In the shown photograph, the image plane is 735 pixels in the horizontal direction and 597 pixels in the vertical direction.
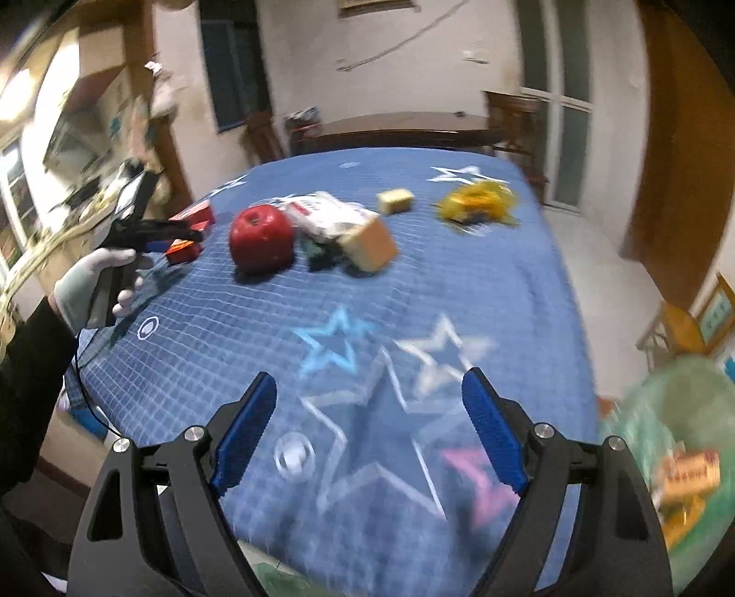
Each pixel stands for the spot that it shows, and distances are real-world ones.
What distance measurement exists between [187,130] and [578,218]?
282.9cm

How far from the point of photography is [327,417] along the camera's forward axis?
6.45 inches

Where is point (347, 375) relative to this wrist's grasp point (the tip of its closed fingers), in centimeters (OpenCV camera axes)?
(-1.7, 1.1, 5.7)

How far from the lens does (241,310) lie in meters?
0.251

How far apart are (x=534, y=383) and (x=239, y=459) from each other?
7.09 inches

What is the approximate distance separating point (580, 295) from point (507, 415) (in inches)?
59.11

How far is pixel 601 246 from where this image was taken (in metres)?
1.463

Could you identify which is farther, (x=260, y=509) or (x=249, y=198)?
(x=249, y=198)

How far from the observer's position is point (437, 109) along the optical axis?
1.672 meters

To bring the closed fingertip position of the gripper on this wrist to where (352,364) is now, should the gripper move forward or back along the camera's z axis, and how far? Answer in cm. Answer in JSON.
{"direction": "forward", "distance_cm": 6.4}

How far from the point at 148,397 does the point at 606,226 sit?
2558mm

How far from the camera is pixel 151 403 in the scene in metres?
0.173

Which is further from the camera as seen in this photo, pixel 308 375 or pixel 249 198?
pixel 249 198

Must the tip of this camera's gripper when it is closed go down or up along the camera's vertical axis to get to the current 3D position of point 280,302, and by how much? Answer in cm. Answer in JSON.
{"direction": "up", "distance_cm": 4.0}

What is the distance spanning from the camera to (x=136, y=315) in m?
0.270

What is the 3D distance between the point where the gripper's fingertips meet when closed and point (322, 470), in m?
0.064

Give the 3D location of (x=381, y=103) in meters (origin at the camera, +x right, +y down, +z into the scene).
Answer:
(0.082, -1.543, 1.751)

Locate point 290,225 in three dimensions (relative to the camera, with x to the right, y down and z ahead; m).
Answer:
(-0.085, -0.086, 0.285)

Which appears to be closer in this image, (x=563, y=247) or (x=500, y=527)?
(x=500, y=527)

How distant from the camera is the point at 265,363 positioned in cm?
20.0

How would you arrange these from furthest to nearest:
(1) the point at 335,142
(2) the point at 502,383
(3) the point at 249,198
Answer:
(1) the point at 335,142
(3) the point at 249,198
(2) the point at 502,383

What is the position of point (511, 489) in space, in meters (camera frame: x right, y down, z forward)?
(0.078, 0.102, 0.118)

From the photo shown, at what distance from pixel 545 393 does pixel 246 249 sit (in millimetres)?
292

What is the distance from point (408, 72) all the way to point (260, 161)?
4.160 ft

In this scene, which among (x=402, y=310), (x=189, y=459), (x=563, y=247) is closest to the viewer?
(x=189, y=459)

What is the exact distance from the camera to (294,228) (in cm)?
31.4

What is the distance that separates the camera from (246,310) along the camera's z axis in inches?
9.83
